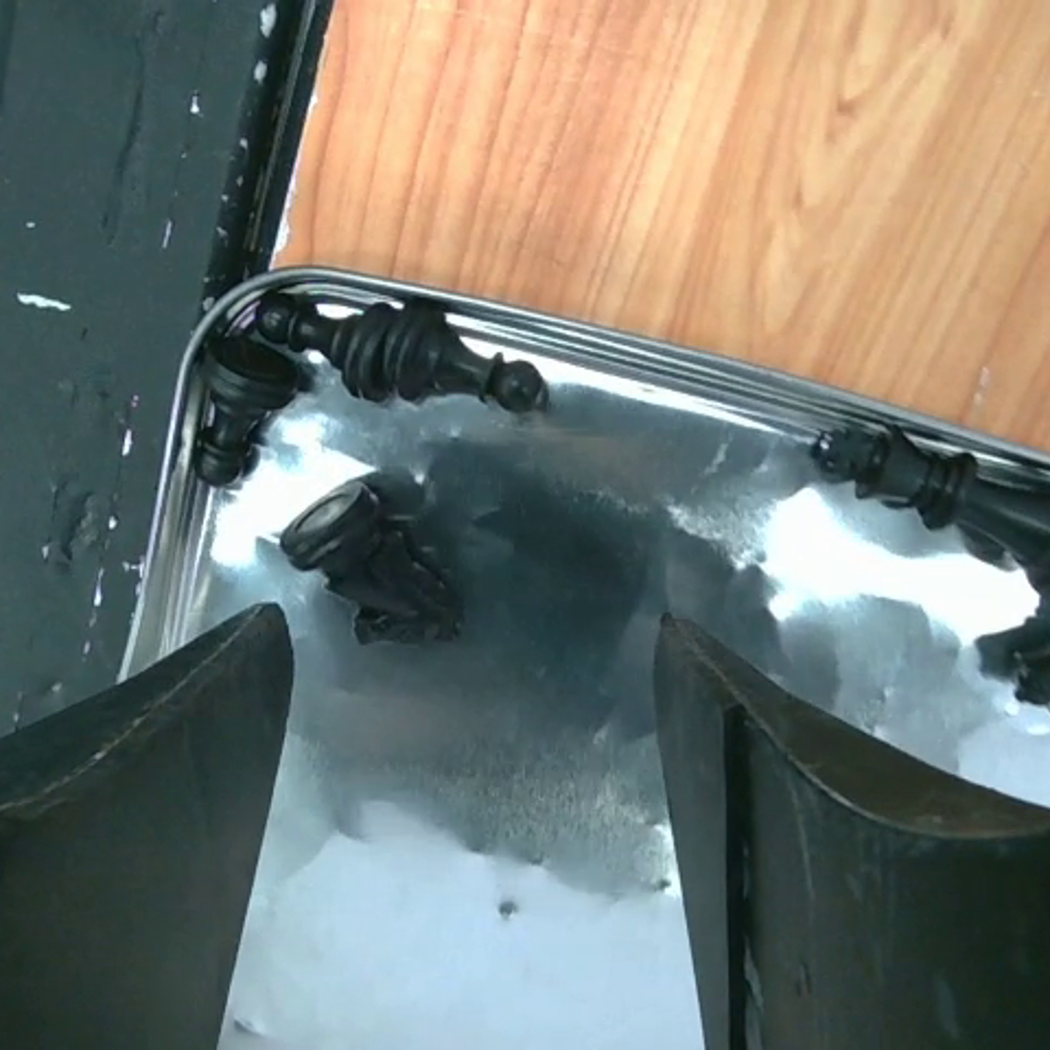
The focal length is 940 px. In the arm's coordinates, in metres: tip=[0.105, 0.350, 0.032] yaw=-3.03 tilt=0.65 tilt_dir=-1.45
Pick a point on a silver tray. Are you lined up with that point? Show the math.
Silver tray: pixel (464, 906)
Going straight down, the gripper lands at: (472, 600)
Gap right in the picture ≈ -0.003 m
Gap up in the picture ≈ -0.062 m
Picture right, in the arm's axes = (cos(yaw), sin(yaw)) = (cos(-3.03), sin(-3.03)) = (-0.994, -0.111)
Picture up, in the arm's axes = (-sin(yaw), cos(yaw)) = (0.111, -0.994)
Move = gap right × picture right + gap up × picture up = -0.003 × (-0.994, -0.111) + (-0.062) × (0.111, -0.994) = (-0.004, 0.062) m
Goal = tip + move = (0.105, 0.350) + (-0.004, 0.062) = (0.101, 0.412) m
Distance to move = √((-0.004)² + 0.062²) = 0.062 m
Lined up (within 0.02 m)? 0.062 ≥ 0.02, so no
